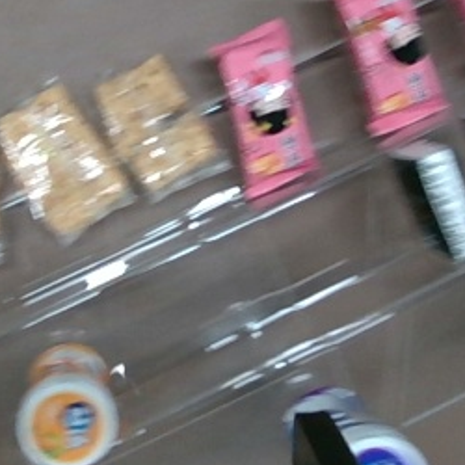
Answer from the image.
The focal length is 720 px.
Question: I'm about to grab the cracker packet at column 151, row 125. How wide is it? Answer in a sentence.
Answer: I'd estimate 6.9 centimeters.

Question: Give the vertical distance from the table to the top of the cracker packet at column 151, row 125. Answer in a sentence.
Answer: Its top is 5.8 centimeters up.

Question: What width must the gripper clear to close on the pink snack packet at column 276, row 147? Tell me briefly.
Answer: Approximately 5.3 centimeters.

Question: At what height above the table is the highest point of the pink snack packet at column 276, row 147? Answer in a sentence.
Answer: Its top is 6.7 centimeters up.

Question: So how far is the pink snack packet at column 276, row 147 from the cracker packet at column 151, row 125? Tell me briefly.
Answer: Roughly 9.6 centimeters in a straight line.

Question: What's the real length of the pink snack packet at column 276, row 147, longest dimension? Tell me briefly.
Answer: Roughly 11.8 centimeters at its longest.

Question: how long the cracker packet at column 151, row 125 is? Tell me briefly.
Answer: around 10.2 centimeters

